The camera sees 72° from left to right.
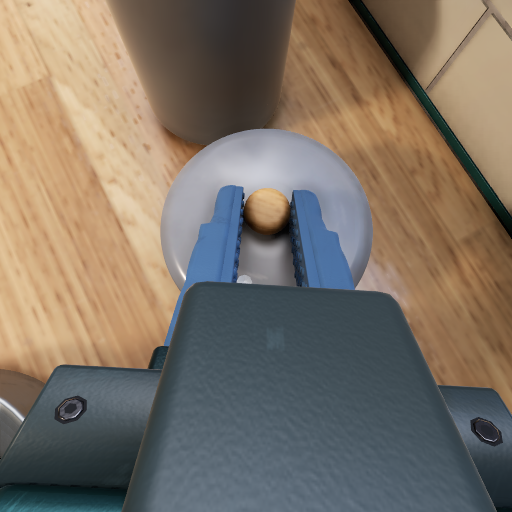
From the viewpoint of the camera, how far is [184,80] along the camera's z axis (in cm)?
19.7

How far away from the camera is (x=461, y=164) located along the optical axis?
0.901ft

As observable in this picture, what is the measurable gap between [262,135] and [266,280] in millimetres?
77

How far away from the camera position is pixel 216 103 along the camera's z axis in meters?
0.217

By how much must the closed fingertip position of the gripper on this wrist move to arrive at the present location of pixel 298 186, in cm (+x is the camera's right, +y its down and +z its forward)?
(1.6, -1.0, 1.0)

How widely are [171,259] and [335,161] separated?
0.098 m

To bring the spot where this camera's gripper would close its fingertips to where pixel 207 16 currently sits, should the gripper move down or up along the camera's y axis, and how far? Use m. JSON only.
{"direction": "up", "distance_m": 0.082}

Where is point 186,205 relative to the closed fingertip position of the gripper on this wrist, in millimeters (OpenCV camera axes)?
(-40, -1, 11)

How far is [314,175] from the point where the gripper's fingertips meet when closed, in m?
0.032

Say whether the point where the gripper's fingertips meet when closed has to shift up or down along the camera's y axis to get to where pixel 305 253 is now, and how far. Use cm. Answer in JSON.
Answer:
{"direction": "down", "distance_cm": 2.4}

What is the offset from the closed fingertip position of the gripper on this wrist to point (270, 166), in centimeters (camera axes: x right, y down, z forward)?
(0.2, -2.1, 1.3)

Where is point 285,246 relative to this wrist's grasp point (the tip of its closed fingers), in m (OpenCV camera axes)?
(0.009, 0.020, 0.003)

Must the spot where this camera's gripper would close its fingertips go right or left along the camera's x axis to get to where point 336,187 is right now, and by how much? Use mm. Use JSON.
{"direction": "right", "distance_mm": 36}

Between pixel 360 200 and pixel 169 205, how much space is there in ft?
0.319

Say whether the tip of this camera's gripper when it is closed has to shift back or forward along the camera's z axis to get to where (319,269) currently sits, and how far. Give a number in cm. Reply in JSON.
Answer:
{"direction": "back", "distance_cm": 5.7}

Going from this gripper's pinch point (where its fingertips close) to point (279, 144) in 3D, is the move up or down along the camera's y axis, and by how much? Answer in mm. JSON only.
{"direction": "up", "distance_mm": 34}

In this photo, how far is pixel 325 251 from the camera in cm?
11.8

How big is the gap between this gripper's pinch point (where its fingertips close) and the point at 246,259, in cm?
2.8

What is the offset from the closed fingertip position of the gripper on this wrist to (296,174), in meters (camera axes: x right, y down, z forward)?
(0.015, -0.017, 0.012)

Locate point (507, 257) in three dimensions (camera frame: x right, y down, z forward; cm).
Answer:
(18.4, 0.1, 25.9)
